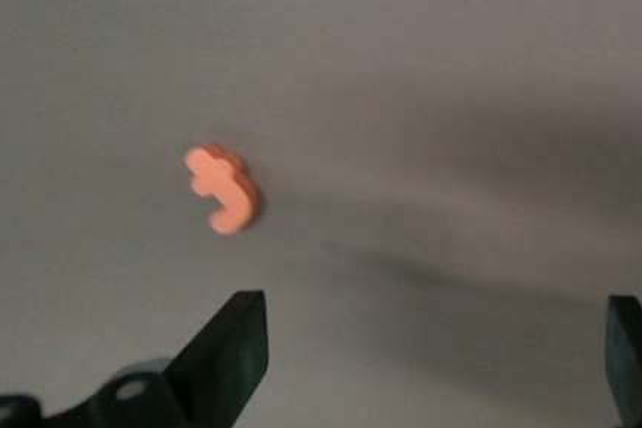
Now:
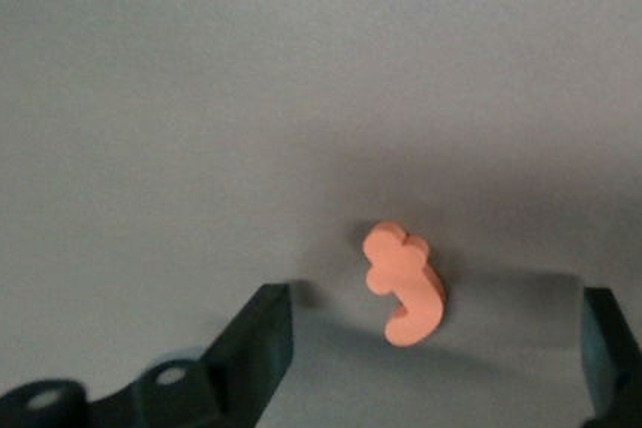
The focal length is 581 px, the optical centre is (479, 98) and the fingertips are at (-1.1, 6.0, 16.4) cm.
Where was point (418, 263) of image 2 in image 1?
[227, 172]
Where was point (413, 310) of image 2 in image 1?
[230, 208]
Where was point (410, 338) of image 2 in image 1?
[230, 228]
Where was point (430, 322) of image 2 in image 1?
[244, 216]
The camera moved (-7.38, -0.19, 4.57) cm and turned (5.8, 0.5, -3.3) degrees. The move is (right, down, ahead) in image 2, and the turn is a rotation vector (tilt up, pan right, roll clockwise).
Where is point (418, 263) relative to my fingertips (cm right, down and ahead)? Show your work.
Match in image 1: (227, 172)
Lens distortion: small
Without the rotation = (227, 172) rotated by (-5.8, -0.5, 3.3) degrees = (211, 218)
Disparity in x = 211 - 418 = -207 px
Pixels from centre = 211 - 479 = -268 px
Depth = (focal length * move right - pixels from centre * move ahead) / disparity = (581 * (-7.38) - (-268) * 4.57) / (-207) = (-4287.78 - (-1224.76)) / (-207) = -3063.02 / (-207) = 14.8 cm
Right of the camera = (x - centre x) * depth / focal length = (418 - 479) * 14.8 / 581 = -1.6 cm
Down from the camera = (y - centre y) * depth / focal length = (263 - 98) * 14.8 / 581 = 4.2 cm
Offset = (right, down, depth) - fingertips = (-1.6, 4.2, 14.8) - (-1.1, 6.0, 16.4) = (-0.5, -1.8, -1.6) cm
Between the fingers? no
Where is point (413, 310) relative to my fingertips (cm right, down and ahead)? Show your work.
Match in image 1: (230, 208)
Lens distortion: small
Without the rotation = (230, 208) rotated by (-5.8, -0.5, 3.3) degrees = (210, 256)
Disparity in x = 210 - 413 = -203 px
Pixels from centre = 210 - 479 = -269 px
Depth = (focal length * move right - pixels from centre * move ahead) / disparity = (581 * (-7.38) - (-269) * 4.57) / (-203) = (-4287.78 - (-1229.33)) / (-203) = -3058.45 / (-203) = 15.1 cm
Right of the camera = (x - centre x) * depth / focal length = (413 - 479) * 15.1 / 581 = -1.7 cm
Down from the camera = (y - centre y) * depth / focal length = (310 - 98) * 15.1 / 581 = 5.5 cm
Offset = (right, down, depth) - fingertips = (-1.7, 5.5, 15.1) - (-1.1, 6.0, 16.4) = (-0.6, -0.5, -1.3) cm
Between the fingers? yes
